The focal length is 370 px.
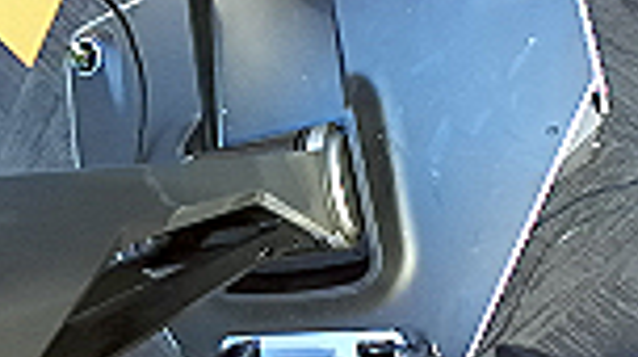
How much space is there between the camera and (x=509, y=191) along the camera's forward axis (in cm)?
36.0

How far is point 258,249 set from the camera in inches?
10.27

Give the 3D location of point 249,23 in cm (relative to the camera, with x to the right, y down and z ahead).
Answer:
(-9.4, -21.1, 50.0)

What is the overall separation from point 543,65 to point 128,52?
0.516 meters

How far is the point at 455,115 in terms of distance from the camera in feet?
1.241

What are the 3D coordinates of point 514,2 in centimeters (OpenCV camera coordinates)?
(19.3, -17.4, 36.1)

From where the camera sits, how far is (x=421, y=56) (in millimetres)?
390

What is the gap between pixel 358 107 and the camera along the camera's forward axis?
1.345ft

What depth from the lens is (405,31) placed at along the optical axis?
39.6cm

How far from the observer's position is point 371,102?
1.331 ft

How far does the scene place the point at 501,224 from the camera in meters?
0.363

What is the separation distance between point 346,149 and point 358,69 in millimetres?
103

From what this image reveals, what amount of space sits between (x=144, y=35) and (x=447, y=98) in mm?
411

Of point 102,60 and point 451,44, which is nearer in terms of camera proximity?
point 451,44

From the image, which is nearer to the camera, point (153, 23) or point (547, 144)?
point (547, 144)

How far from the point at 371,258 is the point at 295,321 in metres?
0.137

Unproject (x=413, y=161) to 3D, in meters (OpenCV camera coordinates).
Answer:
(0.101, -0.018, 0.392)

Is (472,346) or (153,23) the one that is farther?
(153,23)

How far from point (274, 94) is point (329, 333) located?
302 mm

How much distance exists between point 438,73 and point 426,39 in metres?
0.039

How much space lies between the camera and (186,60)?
48.3 centimetres
